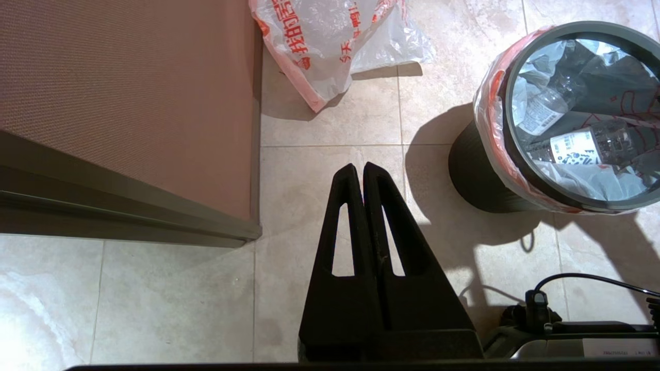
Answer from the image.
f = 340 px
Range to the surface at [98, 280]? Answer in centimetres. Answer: approx. 67.5 centimetres
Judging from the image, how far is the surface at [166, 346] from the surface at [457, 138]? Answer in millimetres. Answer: approx. 730 millimetres
